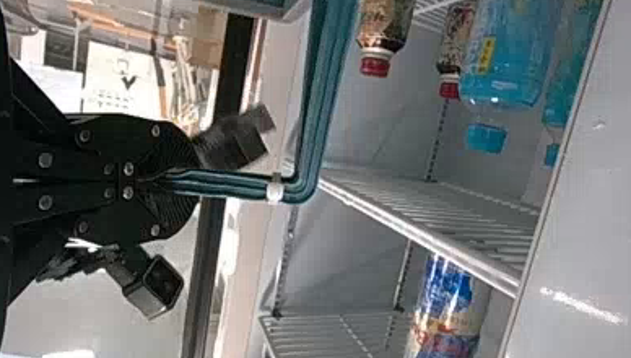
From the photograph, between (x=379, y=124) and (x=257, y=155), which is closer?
(x=257, y=155)

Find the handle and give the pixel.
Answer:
(316, 101)

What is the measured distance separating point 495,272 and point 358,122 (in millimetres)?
469

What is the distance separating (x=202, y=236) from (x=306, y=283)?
0.211 metres

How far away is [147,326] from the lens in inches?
25.02

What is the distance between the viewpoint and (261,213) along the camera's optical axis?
0.601m

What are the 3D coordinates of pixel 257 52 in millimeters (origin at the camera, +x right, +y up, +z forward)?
(-101, 219, 610)

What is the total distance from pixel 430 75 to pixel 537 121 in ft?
0.708

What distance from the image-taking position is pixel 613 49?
124 mm

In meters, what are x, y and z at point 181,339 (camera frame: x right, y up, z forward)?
(-0.245, -0.292, 0.633)

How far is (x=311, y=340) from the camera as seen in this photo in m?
0.592

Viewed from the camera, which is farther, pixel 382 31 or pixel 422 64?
pixel 422 64

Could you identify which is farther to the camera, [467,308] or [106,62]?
[106,62]

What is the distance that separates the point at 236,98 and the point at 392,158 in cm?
31.1

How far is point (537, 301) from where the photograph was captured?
13.8 cm

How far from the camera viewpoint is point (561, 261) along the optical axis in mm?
132

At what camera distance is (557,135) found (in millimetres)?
383

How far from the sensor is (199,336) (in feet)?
1.987
